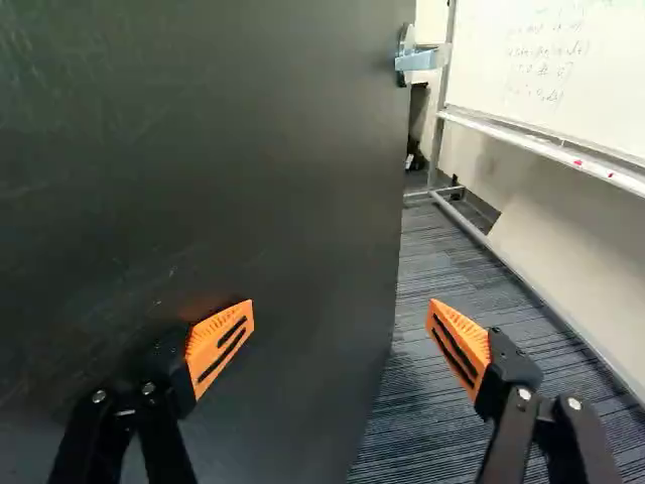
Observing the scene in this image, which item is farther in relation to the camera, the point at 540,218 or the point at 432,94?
the point at 432,94

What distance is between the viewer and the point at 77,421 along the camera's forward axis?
90 mm

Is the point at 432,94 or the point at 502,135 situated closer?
the point at 502,135

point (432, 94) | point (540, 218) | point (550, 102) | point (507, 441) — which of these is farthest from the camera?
point (432, 94)

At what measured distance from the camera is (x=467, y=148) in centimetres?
182.5

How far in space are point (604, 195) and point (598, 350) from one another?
0.574m

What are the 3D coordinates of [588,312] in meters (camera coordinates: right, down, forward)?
(1.014, 0.237, 0.922)

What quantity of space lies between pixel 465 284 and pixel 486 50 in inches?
44.81

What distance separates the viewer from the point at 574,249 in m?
0.962

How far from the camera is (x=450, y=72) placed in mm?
1407

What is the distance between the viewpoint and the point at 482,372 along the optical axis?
0.373ft

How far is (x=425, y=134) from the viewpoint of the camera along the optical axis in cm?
244.3

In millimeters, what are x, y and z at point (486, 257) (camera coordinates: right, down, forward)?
(914, 31, 1410)

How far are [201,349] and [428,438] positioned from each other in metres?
0.949

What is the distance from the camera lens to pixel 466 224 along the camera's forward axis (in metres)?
1.512

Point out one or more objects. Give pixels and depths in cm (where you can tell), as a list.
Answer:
- white board [564,91]: 78.9 cm
- silver metal handle [421,57]
- flat dark door [282,152]

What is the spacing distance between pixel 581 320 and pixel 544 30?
1.103 m

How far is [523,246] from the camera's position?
1.216 m
